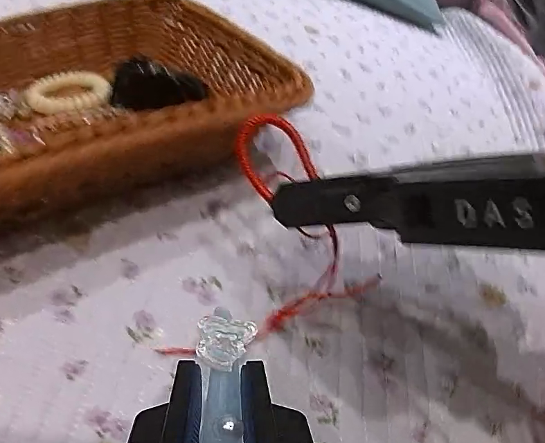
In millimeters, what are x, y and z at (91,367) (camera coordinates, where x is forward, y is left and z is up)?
(150, 71, -57)

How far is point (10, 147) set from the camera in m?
0.19

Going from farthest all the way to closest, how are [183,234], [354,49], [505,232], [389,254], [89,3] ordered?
[354,49], [89,3], [389,254], [183,234], [505,232]

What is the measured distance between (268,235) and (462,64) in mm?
549

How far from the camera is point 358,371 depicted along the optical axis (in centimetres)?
17.9

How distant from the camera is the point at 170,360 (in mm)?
164

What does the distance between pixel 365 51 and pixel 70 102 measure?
1.347ft

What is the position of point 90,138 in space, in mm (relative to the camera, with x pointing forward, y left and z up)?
(165, 75, 36)

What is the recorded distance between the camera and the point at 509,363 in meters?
0.20

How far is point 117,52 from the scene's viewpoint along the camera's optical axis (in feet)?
1.02

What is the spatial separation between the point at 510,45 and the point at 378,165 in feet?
1.58

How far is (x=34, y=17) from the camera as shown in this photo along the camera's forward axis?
0.833 ft

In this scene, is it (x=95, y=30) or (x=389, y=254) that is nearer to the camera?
(x=389, y=254)

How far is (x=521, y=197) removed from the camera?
87 millimetres

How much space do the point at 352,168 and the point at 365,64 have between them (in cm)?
27.2

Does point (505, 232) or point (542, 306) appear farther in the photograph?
point (542, 306)

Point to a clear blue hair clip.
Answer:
(226,343)

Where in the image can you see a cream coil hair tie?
(68, 94)

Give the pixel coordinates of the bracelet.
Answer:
(275,156)

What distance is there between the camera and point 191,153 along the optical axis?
8.98 inches
